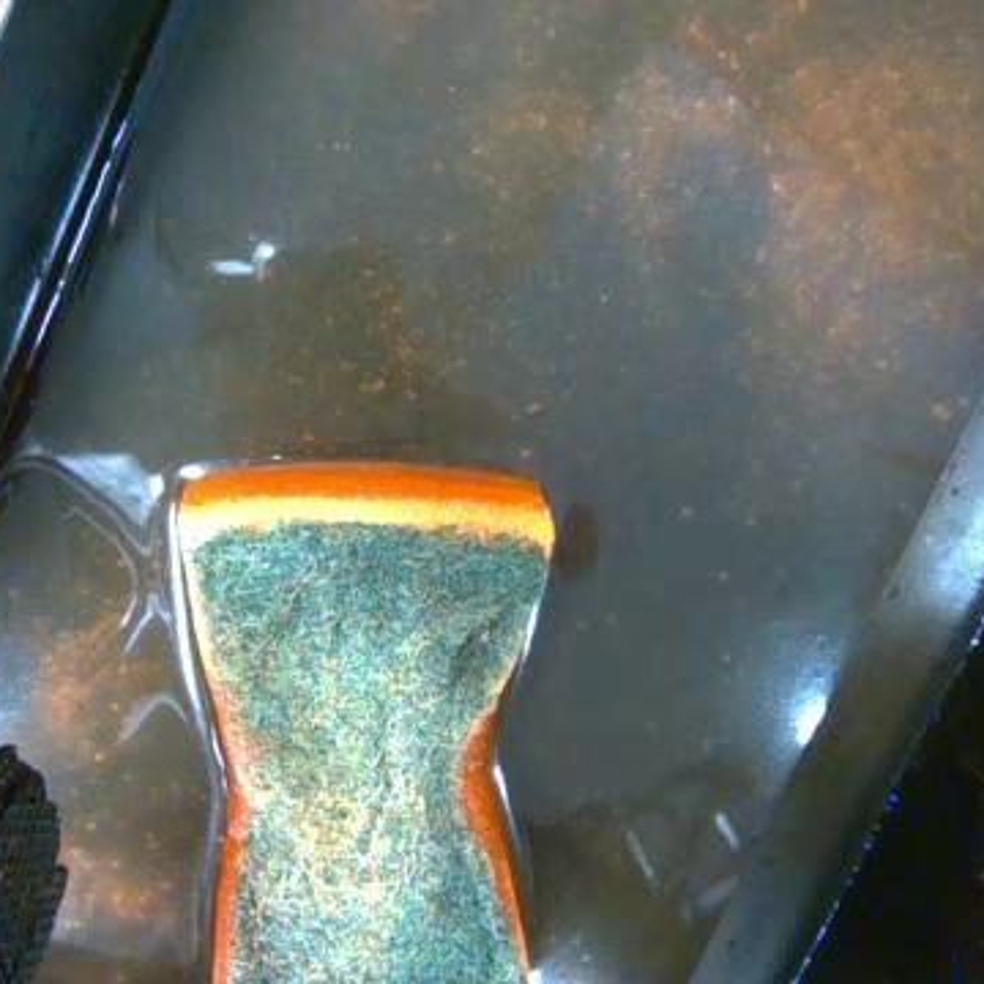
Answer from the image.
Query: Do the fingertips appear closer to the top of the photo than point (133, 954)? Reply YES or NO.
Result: YES
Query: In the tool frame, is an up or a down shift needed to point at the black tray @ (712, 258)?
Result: up
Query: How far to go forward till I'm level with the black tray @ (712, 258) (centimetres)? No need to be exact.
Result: 8
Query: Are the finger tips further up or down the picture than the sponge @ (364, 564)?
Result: down
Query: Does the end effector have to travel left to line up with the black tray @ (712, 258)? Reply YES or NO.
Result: NO
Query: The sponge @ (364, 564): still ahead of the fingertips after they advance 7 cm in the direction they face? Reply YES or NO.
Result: NO
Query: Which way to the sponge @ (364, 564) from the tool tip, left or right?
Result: left
